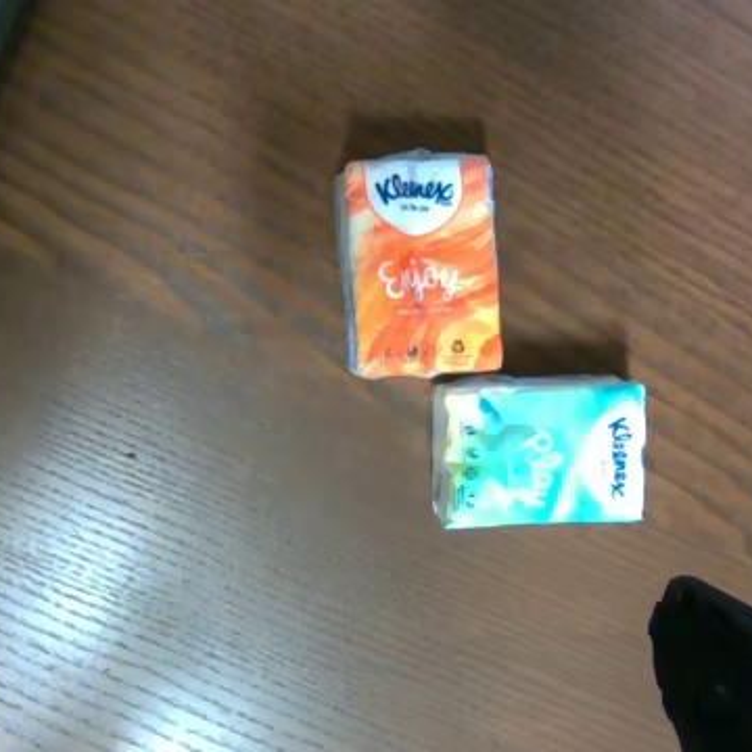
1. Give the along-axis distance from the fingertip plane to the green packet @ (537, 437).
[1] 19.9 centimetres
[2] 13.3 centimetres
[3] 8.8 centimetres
2
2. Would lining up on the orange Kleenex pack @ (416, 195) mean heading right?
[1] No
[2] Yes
2
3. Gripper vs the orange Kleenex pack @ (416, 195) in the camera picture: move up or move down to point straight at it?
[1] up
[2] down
1
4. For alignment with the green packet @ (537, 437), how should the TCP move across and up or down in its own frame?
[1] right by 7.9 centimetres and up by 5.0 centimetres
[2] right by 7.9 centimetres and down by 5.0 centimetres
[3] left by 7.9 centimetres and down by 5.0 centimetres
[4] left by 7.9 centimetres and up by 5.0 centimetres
2
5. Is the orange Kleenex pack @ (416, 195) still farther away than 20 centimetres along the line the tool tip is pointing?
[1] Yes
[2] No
2
